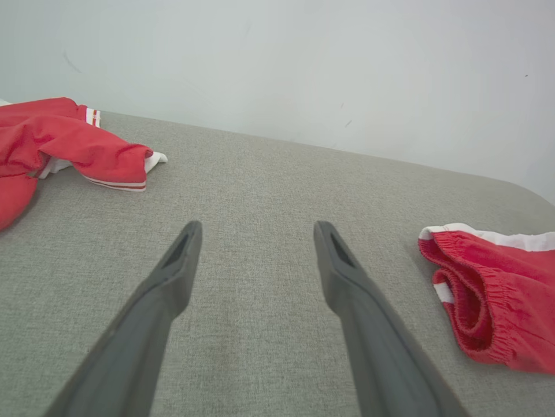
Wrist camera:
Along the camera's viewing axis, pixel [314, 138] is 64.7 centimeters out.
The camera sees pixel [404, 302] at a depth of 24.2 centimeters.
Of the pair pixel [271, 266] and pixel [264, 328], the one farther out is pixel [271, 266].
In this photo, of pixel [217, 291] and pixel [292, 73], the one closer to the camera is pixel [217, 291].
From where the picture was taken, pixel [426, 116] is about 66.4 centimeters away.
